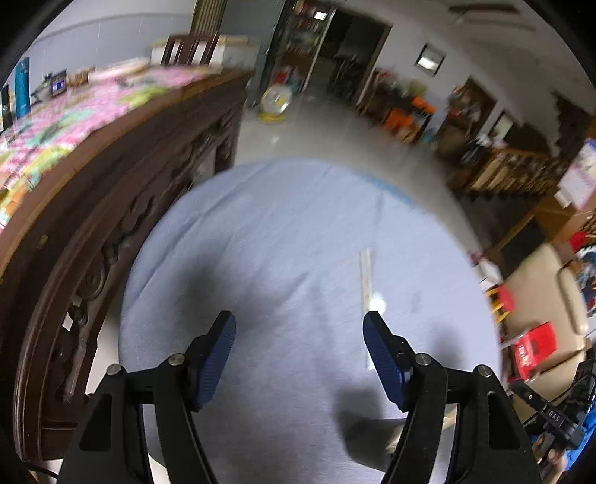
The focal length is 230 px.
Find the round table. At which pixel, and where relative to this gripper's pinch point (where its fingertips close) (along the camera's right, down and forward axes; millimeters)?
[283,231], offset (-26, -82, 314)

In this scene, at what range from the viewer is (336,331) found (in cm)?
35.0

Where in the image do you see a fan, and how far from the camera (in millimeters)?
(275, 101), 1991 millimeters

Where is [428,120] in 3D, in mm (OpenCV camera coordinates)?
(2275, -2347, 2960)

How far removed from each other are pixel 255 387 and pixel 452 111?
537.9cm

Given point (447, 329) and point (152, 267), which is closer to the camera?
point (152, 267)

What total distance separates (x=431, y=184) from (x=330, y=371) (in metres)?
3.088

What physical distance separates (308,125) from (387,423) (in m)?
2.866

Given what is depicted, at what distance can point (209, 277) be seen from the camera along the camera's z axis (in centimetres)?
34.2

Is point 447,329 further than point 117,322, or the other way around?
point 447,329

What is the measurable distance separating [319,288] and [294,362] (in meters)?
0.137

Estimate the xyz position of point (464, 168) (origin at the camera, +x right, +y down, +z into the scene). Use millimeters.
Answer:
(2408, -1251, 2469)

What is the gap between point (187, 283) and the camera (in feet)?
1.068

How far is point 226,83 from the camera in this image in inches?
16.60

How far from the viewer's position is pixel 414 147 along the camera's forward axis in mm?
3458

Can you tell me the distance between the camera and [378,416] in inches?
10.81

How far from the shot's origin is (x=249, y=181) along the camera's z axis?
1.663 feet

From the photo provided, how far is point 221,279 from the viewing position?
13.65 inches

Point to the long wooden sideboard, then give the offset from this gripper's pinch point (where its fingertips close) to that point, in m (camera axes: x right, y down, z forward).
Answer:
(123,209), offset (-0.250, -0.102, 0.124)

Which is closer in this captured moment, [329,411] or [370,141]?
[329,411]
